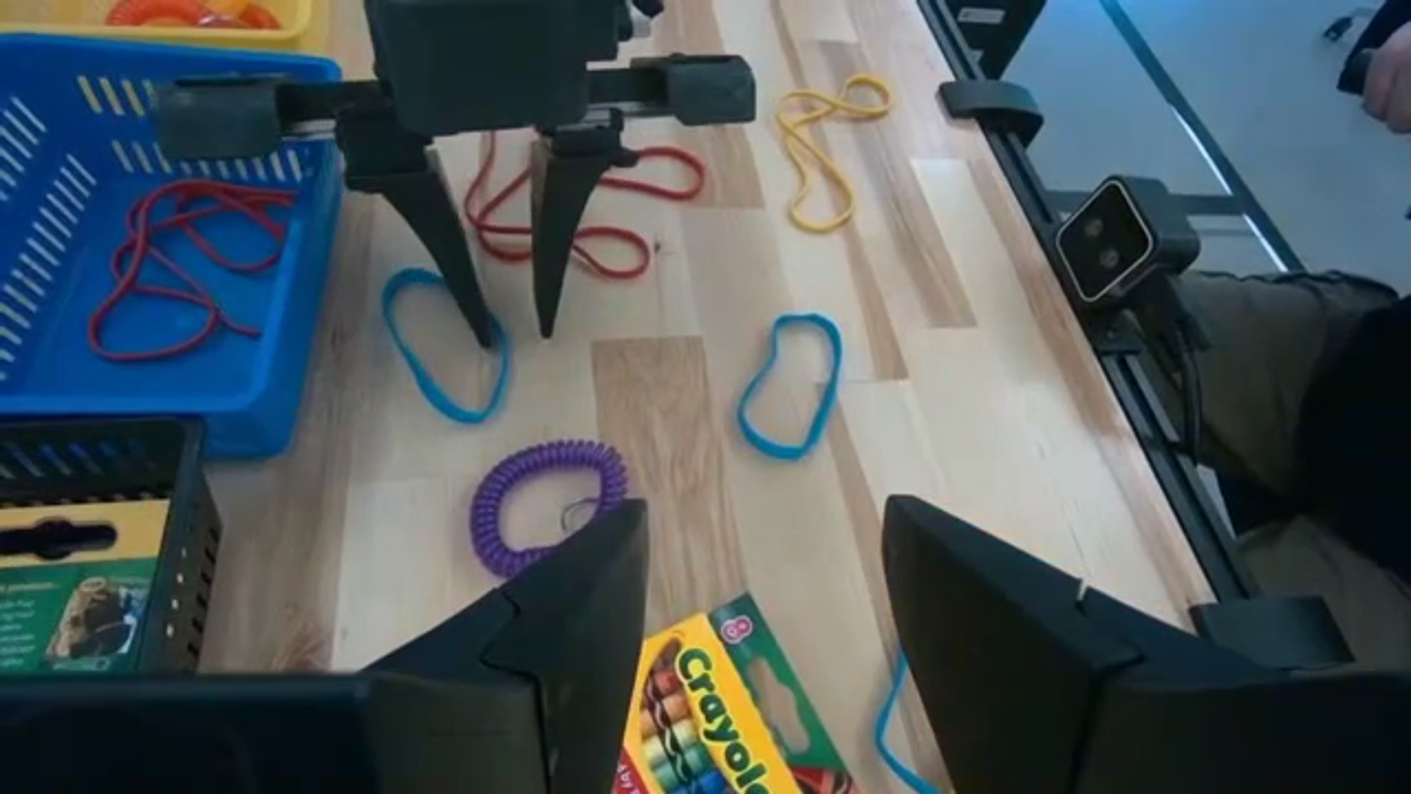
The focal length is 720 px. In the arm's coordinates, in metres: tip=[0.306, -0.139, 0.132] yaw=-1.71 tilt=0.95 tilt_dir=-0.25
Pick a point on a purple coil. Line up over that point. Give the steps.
Purple coil: pixel (547, 506)
Where the gripper would land: (682, 706)
Error right in the image ≈ -0.049 m
Error up in the image ≈ 0.066 m
Image right, in the arm's axes = (cos(yaw), sin(yaw)) = (cos(-1.71), sin(-1.71)) = (-0.139, -0.990)
Image up, in the arm's axes = (-sin(yaw), cos(yaw)) = (0.990, -0.139)
Move = error right * image right + error up * image up = -0.049 * (-0.139, -0.990) + 0.066 * (0.990, -0.139) = (0.072, 0.039) m
Target = tip + move = (0.306, -0.139) + (0.072, 0.039) = (0.378, -0.100) m
Length of the move = sqrt(0.072^2 + 0.039^2) = 0.082 m
Already lined up (within 0.02 m)? 0.082 >= 0.02, so no
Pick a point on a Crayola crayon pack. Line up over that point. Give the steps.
Crayola crayon pack: pixel (717, 706)
Where the gripper would land: (682, 706)
Error right in the image ≈ 0.011 m
Error up in the image ≈ 0.001 m
Image right, in the arm's axes = (cos(yaw), sin(yaw)) = (cos(-1.71), sin(-1.71)) = (-0.139, -0.990)
Image up, in the arm's axes = (-sin(yaw), cos(yaw)) = (0.990, -0.139)
Move = error right * image right + error up * image up = 0.011 * (-0.139, -0.990) + 0.001 * (0.990, -0.139) = (-0.001, -0.011) m
Target = tip + move = (0.306, -0.139) + (-0.001, -0.011) = (0.305, -0.150) m
Length of the move = sqrt((-0.001)^2 + (-0.011)^2) = 0.011 m
Already lined up (within 0.02 m)? 0.011 < 0.02, so yes
